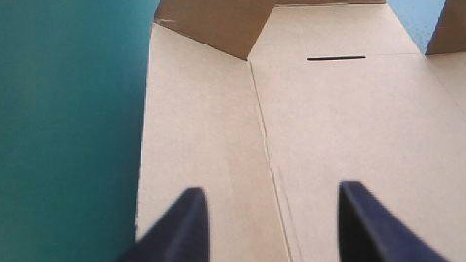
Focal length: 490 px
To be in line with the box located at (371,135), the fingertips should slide nine centimetres to the right.
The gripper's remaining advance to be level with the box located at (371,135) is twenty-six centimetres.
